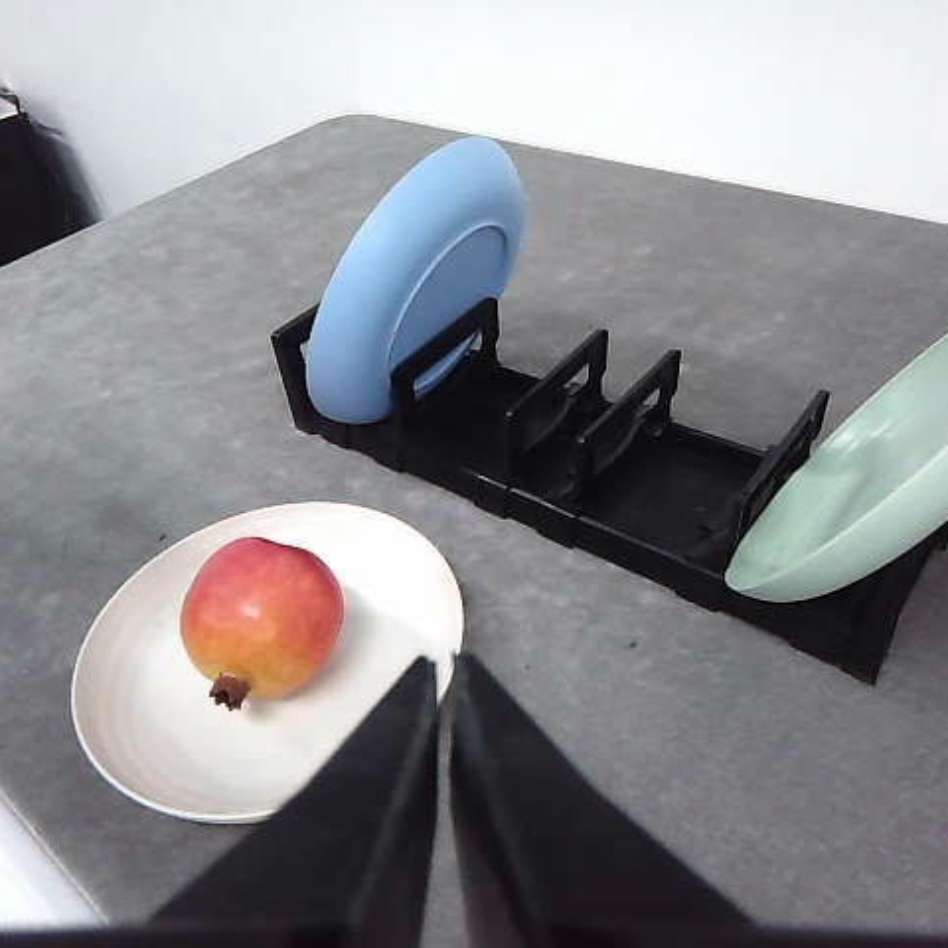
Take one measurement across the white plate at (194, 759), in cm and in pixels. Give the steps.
True size ≈ 20.0 cm
Edges: (97, 765), (425, 539)
Apparent size = √((425 - 97)² + (765 - 539)²) = 398 px
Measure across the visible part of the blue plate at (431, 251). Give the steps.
True size ≈ 18.2 cm
Edges: (309, 387), (514, 168)
Apparent size = √((514 - 309)² + (387 - 168)²) = 300 px
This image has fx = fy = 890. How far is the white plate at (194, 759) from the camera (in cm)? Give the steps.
Depth = focal length · true size / apparent size = 890 · 20.0 / 398 = 44.7 cm
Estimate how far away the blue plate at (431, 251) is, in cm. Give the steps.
Depth = focal length · true size / apparent size = 890 · 18.2 / 300 = 54.0 cm
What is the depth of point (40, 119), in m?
1.77
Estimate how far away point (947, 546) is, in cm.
49.0
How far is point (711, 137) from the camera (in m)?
0.86
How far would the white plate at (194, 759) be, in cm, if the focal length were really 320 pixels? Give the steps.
Depth = focal length · true size / apparent size = 320 · 20.0 / 398 = 16.1 cm
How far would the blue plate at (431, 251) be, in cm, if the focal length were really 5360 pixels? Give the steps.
Depth = focal length · true size / apparent size = 5360 · 18.2 / 300 = 325.2 cm
